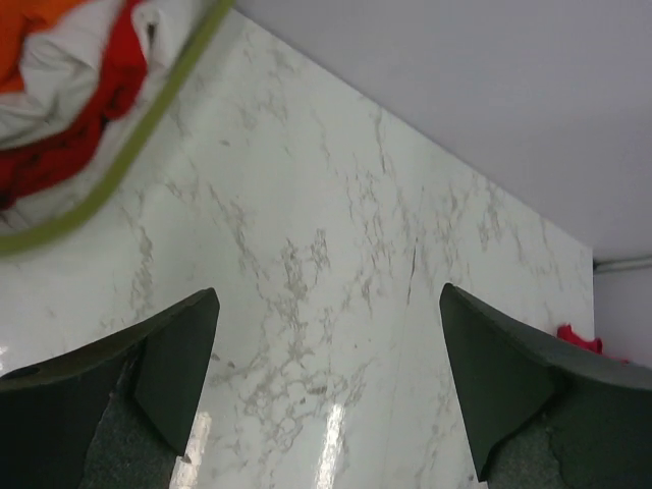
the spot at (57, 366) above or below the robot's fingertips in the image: below
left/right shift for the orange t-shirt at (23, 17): left by 16.8 centimeters
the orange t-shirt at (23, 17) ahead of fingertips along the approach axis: 15.6 centimeters
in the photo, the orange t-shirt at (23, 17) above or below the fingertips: above
